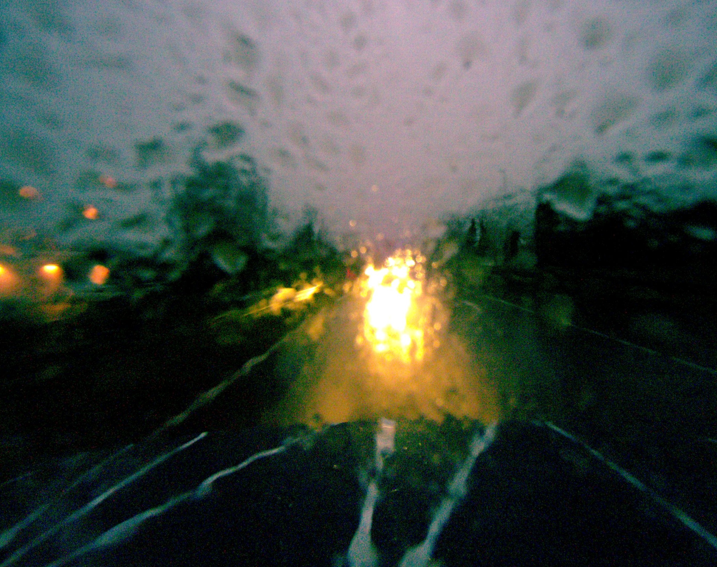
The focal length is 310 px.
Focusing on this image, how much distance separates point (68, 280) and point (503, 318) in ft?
142

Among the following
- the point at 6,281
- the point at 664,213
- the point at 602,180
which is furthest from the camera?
the point at 664,213

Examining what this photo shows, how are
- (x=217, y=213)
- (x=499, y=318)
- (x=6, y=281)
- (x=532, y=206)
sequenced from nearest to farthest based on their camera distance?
(x=499, y=318) < (x=217, y=213) < (x=6, y=281) < (x=532, y=206)

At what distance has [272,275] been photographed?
51.2 metres

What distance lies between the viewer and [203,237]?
36.7ft

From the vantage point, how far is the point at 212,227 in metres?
11.6

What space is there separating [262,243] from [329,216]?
67281mm

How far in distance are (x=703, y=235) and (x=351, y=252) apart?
43.4 m

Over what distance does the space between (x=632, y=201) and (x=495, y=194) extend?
91.3 ft

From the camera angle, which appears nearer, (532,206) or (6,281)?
(6,281)

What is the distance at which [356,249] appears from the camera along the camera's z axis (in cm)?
4805

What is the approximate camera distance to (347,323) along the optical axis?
8696 mm

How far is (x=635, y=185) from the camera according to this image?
113 feet

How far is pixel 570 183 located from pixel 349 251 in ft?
113

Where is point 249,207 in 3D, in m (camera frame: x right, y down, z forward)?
(-3.88, -2.75, 11.55)

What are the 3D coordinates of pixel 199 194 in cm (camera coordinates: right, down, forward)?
(-544, -309, 1123)

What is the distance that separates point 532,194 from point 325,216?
48.3 m

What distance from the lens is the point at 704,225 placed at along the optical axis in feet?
103

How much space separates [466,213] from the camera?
6973 centimetres

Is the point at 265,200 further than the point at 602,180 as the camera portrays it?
No

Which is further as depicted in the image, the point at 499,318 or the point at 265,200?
the point at 265,200

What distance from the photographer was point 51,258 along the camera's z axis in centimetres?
3375

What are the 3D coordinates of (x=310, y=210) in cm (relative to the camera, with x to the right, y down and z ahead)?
(-359, -561, 2416)
